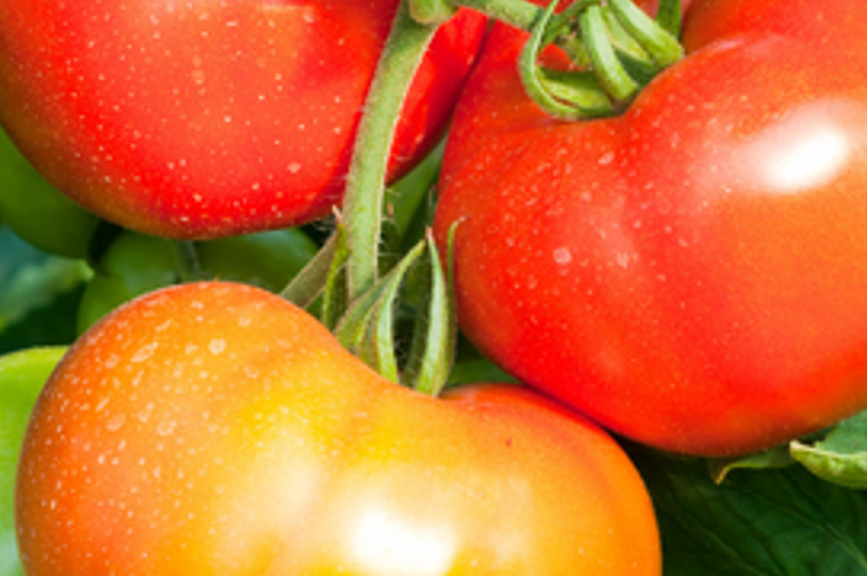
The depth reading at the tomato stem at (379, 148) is 34.8 cm.
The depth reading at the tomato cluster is 31.9 cm.
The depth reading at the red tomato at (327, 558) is 31.7 cm.
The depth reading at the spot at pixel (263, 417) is 32.1 cm.
